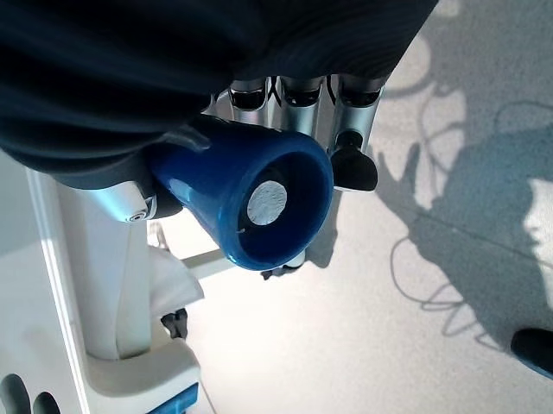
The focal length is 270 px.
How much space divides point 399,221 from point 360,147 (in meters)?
0.41

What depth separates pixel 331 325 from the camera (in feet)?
2.06

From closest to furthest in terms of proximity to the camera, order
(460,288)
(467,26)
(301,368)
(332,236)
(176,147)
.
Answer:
(176,147) → (467,26) → (460,288) → (332,236) → (301,368)

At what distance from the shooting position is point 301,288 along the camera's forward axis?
0.66 metres

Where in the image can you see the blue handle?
(260, 194)

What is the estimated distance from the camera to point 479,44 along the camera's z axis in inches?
14.37

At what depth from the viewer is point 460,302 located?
45.4cm

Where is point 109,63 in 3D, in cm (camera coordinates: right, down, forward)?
(-2.5, -2.5, 4.4)

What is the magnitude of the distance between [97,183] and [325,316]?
2.082 ft

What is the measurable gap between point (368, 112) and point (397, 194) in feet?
1.34

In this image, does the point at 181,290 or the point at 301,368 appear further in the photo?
the point at 301,368

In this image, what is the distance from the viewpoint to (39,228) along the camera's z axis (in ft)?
0.58

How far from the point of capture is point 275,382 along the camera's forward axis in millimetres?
808

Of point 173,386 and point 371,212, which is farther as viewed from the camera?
point 371,212

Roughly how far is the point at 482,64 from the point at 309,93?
40.8cm

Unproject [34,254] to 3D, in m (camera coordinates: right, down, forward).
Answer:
(-0.151, 0.023, 0.181)

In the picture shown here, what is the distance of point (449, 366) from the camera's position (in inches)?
18.96

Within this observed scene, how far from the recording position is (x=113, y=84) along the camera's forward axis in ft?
0.16
